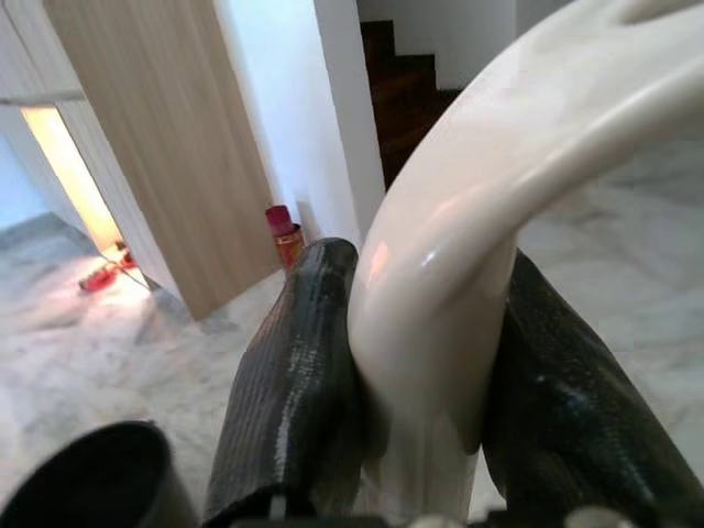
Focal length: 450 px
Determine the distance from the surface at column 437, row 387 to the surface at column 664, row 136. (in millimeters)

49

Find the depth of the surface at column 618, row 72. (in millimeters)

63

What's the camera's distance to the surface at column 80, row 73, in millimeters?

1113

